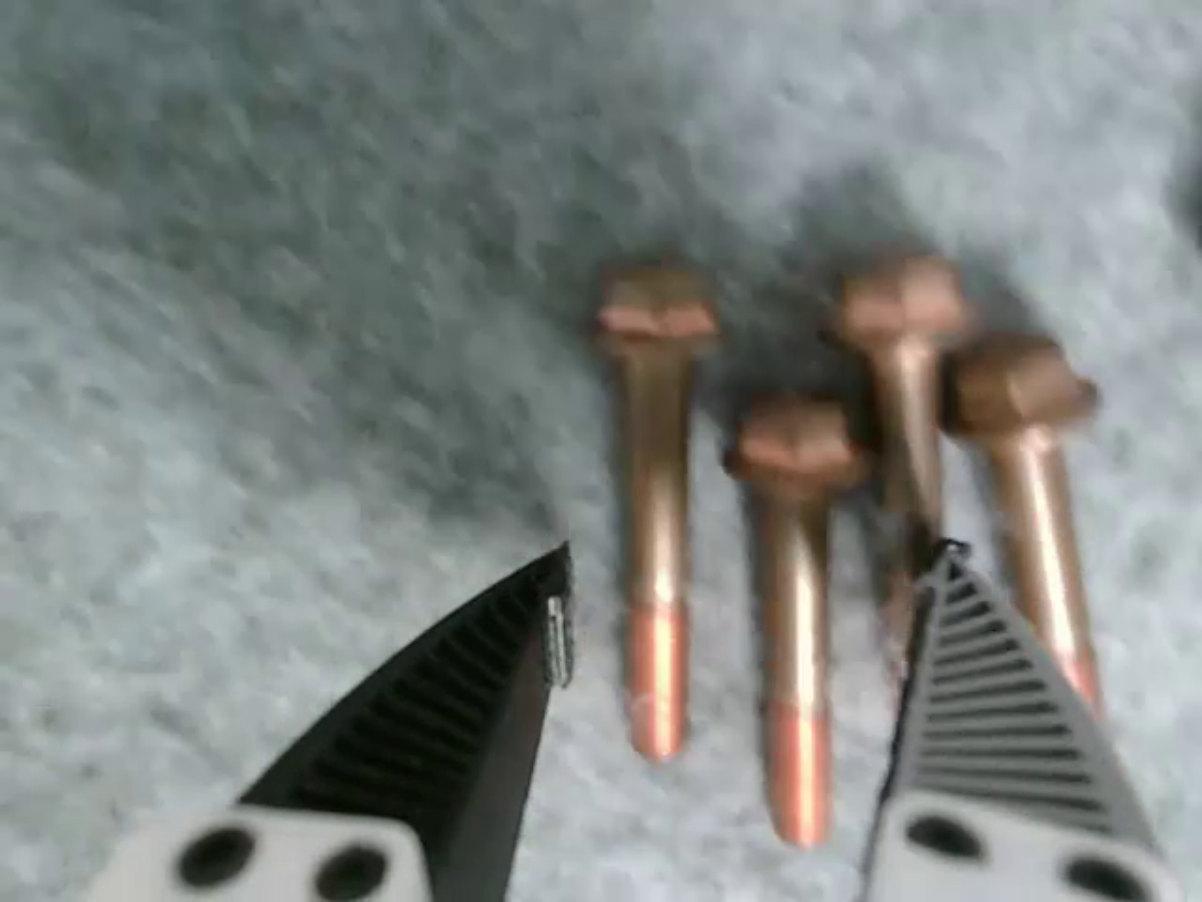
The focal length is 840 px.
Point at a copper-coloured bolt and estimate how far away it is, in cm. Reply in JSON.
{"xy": [658, 314], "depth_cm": 11.4}
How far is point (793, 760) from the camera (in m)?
0.133
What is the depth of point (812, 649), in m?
0.129
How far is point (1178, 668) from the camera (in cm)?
14.0
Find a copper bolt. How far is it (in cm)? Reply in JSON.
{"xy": [1020, 393], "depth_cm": 11.7}
